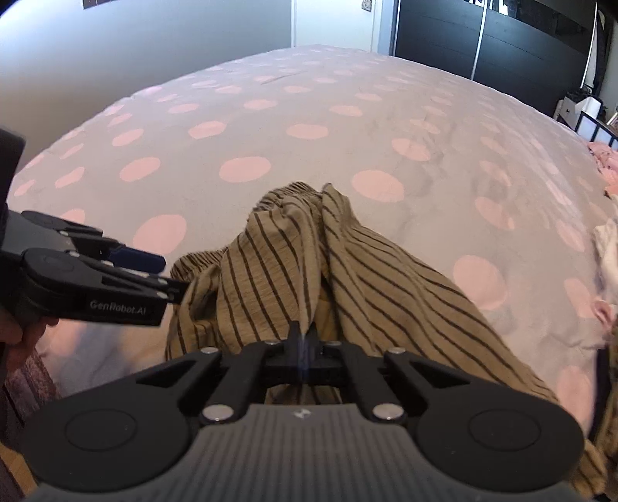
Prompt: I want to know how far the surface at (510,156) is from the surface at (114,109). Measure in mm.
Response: The distance of the surface at (510,156) from the surface at (114,109) is about 1010 mm.

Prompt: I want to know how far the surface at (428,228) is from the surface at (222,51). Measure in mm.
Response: The distance of the surface at (428,228) from the surface at (222,51) is about 2050 mm.

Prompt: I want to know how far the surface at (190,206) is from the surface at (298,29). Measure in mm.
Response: The distance of the surface at (190,206) from the surface at (298,29) is about 2590 mm.

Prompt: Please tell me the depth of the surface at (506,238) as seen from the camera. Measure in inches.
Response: The camera sees the surface at (506,238) at a depth of 12 in.

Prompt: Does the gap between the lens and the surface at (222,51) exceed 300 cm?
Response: No

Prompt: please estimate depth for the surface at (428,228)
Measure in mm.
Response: The depth of the surface at (428,228) is 305 mm.

